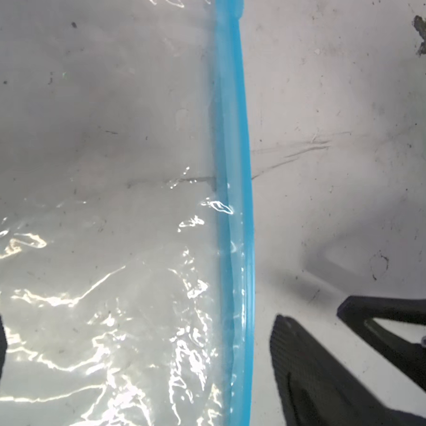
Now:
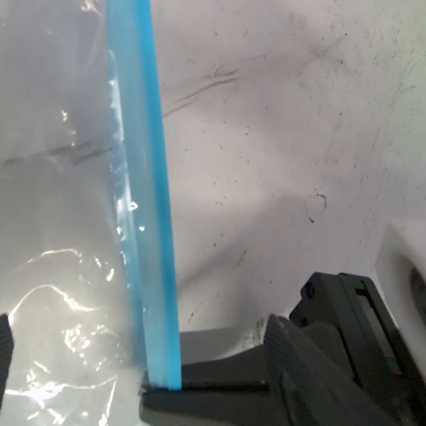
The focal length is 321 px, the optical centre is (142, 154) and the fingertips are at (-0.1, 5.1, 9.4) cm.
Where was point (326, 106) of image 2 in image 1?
[395, 181]
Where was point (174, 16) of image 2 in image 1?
[291, 95]
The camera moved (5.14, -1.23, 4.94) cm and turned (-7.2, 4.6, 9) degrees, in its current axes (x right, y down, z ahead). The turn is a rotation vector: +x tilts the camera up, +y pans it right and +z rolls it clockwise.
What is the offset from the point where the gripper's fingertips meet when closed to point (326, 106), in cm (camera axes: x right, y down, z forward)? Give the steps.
Same point in image 1: (395, 181)
Lens distortion: small
With the camera's turn undone = (395, 181) rotated by (7.2, -4.6, -9) degrees = (355, 104)
Shift in x = 355 - 326 = 29 px
Pixels from centre = 355 - 142 = 213 px
Depth = (focal length · move right - pixels from centre · move ahead) / shift = (321 · 5.14 - 213 · 4.94) / 29 = (1649.94 - 1052.22) / 29 = 597.72 / 29 = 20.6 cm
Right of the camera ≈ 11.8 cm
Down from the camera ≈ -2.9 cm
Offset = (right, down, depth) - fingertips = (11.8, -2.9, 20.6) - (-0.1, 5.1, 9.4) = (11.9, -8.0, 11.2) cm
Between the fingers? no
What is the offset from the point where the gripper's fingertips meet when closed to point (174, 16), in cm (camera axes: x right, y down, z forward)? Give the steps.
Same point in image 1: (291, 95)
Lens distortion: small
With the camera's turn undone = (291, 95) rotated by (7.2, -4.6, -9) degrees = (251, 34)
Shift in x = 251 - 174 = 77 px
Pixels from centre = 251 - 142 = 109 px
Depth = (focal length · move right - pixels from centre · move ahead) / shift = (321 · 5.14 - 109 · 4.94) / 77 = (1649.94 - 538.46) / 77 = 1111.48 / 77 = 14.4 cm
Right of the camera ≈ 1.4 cm
Down from the camera ≈ -5.8 cm
Offset = (right, down, depth) - fingertips = (1.4, -5.8, 14.4) - (-0.1, 5.1, 9.4) = (1.5, -10.9, 5.0) cm
Between the fingers? no
